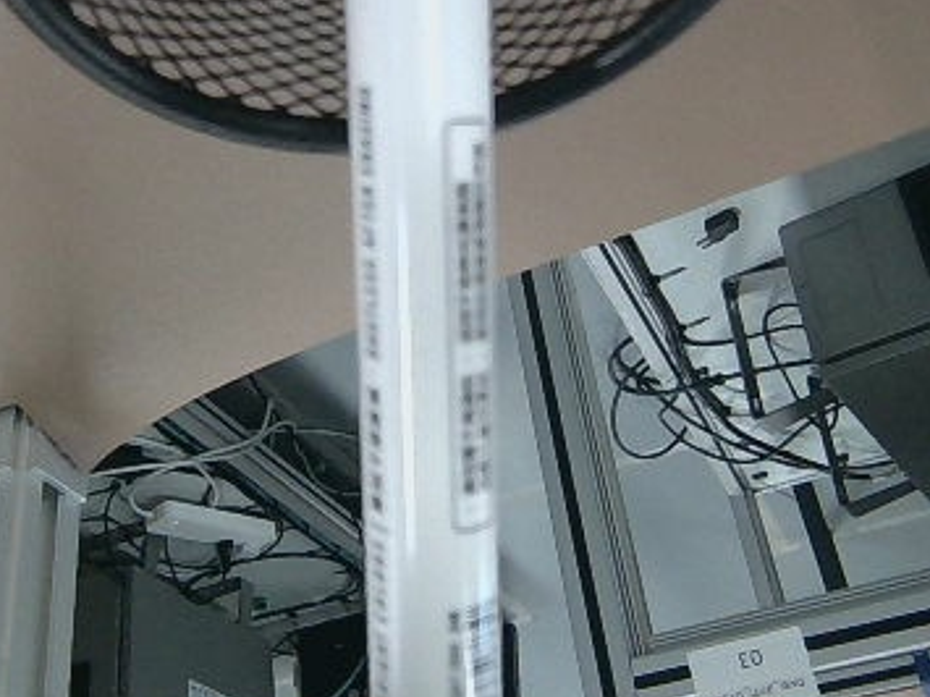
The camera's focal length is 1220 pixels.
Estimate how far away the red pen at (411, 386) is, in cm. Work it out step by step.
True size ≈ 1.4 cm
Endpoints: (360, 388), (493, 385)
Apparent size = √((493 − 360)² + (388 − 385)²) = 133 px
Depth = focal length × true size / apparent size = 1220 × 1.4 / 133 = 12.8 cm
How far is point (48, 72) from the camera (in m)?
0.284
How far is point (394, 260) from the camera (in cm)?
12.4
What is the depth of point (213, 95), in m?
0.161
